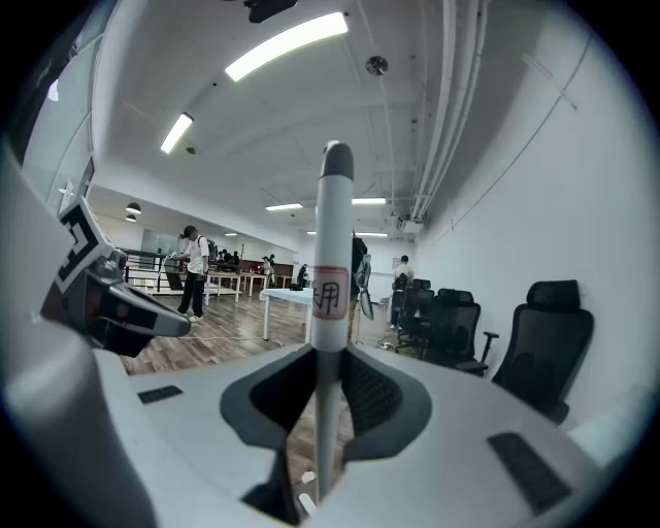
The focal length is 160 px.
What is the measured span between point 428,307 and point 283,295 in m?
2.49

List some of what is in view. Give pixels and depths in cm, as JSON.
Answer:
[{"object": "white broom handle", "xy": [330, 237], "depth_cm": 9.4}]

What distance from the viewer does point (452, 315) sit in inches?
55.02

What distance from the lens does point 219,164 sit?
120.21 inches

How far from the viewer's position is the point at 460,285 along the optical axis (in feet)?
6.46

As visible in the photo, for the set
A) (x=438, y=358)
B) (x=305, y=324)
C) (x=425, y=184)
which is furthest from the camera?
(x=305, y=324)

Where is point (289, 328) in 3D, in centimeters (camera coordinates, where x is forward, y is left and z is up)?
(276.9, 79.8, -113.1)

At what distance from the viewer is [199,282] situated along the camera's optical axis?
7.072ft

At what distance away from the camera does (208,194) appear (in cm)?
348.2

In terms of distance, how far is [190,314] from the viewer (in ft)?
7.34

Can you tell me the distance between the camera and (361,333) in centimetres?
294.9

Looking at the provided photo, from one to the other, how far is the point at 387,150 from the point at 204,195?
468.2 cm

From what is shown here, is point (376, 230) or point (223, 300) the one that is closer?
point (223, 300)

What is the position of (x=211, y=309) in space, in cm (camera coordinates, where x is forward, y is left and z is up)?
(279.5, 255.6, -88.9)

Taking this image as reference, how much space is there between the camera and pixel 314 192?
4.40 metres

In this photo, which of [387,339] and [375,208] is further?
[375,208]

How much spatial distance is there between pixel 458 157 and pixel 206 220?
231.04 inches

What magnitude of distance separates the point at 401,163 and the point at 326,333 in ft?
12.43
